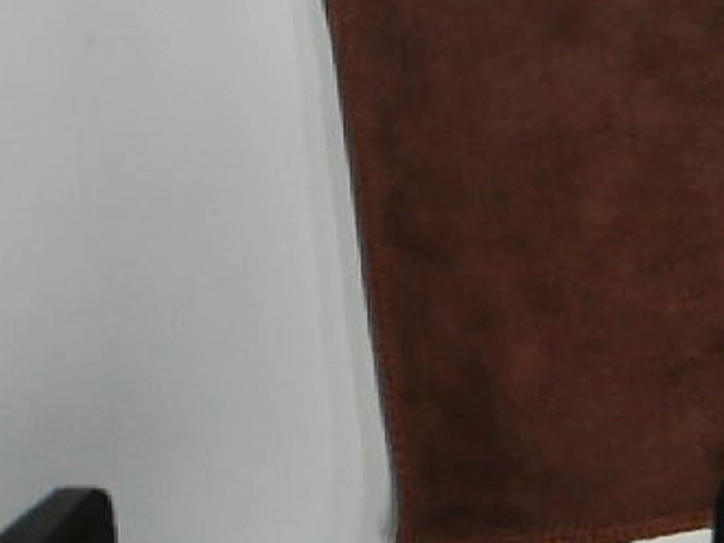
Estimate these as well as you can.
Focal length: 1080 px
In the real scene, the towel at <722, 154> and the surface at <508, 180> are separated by 2.6 inches, point to point.
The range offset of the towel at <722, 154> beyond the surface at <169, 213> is 1.8 inches.
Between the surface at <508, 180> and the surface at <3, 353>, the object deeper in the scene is the surface at <508, 180>.
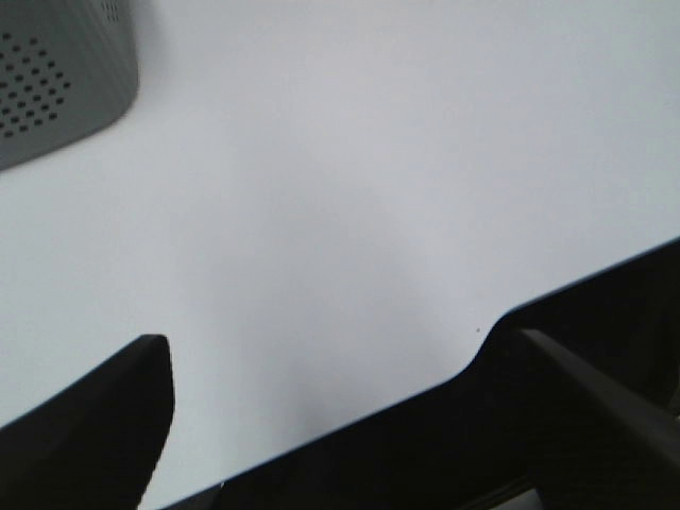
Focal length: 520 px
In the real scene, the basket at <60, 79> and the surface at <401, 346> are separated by 11.0 inches, point to point.
